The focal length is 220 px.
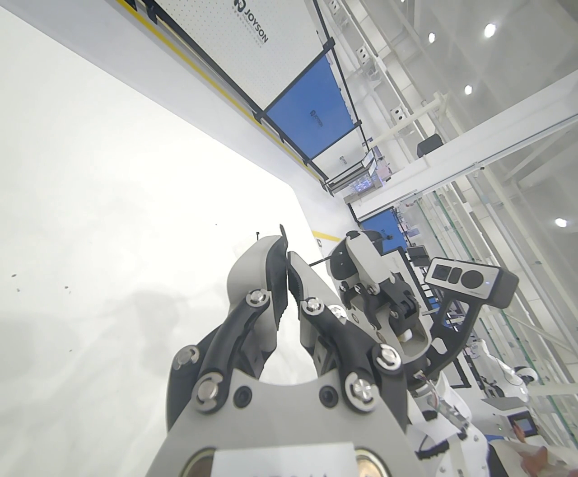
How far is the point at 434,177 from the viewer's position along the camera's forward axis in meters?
2.968

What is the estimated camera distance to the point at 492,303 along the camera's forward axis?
0.581 feet

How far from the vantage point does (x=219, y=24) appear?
159.5cm

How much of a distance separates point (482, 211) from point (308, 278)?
5090mm

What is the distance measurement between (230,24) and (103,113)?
214.2cm

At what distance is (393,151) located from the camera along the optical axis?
3.841m

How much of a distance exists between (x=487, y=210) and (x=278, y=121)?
3888 millimetres

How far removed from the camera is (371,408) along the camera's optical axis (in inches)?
2.18

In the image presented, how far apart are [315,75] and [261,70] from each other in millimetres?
546

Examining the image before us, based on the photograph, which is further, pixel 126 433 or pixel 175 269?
pixel 175 269

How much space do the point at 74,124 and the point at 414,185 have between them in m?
3.793

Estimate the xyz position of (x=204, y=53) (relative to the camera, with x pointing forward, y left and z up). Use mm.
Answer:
(1748, 708, 1728)

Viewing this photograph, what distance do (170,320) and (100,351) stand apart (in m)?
0.063

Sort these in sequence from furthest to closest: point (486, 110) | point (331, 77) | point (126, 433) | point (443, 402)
point (486, 110) → point (331, 77) → point (443, 402) → point (126, 433)

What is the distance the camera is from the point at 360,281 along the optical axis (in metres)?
0.185

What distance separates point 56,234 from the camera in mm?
174

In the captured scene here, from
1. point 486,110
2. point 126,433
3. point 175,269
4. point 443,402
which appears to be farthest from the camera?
point 486,110

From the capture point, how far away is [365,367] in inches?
2.61

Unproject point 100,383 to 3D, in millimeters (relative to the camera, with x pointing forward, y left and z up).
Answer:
(159, 149, -105)

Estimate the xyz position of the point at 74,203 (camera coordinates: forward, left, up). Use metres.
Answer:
(0.195, 0.205, 0.047)

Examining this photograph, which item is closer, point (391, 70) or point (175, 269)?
point (175, 269)

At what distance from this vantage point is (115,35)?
117.3cm

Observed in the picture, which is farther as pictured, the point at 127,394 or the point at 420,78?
the point at 420,78
